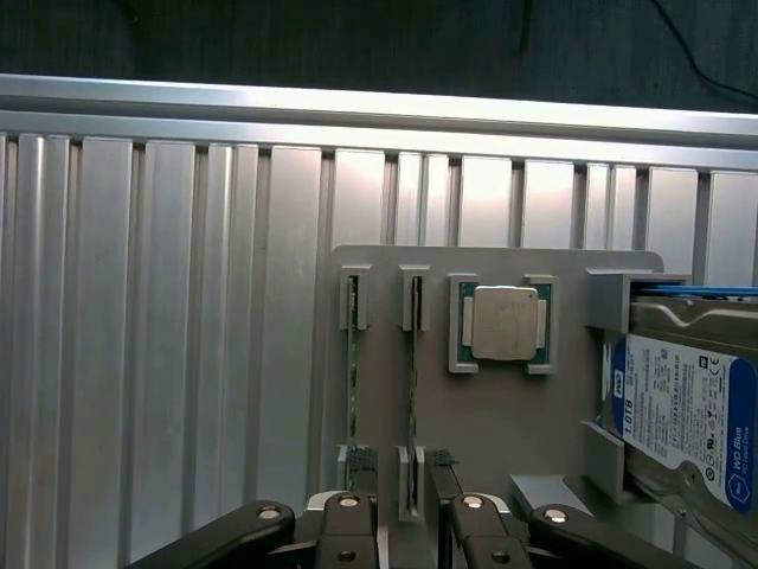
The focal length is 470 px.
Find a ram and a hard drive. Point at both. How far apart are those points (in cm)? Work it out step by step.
Ram: pixel (411, 390), depth ≈ 27.9 cm
Hard drive: pixel (694, 415), depth ≈ 20.0 cm
Difference across the image ≈ 11.8 cm
Depth difference = 27.9 - 20.0 = 7.9 cm
Straight-line distance = √(difference across the image² + depth difference²) = √(11.8² + 7.9²) = 14.2 cm
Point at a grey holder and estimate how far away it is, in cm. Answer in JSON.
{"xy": [499, 415], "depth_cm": 28.7}
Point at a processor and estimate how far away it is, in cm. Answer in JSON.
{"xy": [503, 323], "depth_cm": 27.3}
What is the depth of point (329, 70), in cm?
114.2
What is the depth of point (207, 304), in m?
0.293
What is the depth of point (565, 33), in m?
1.166
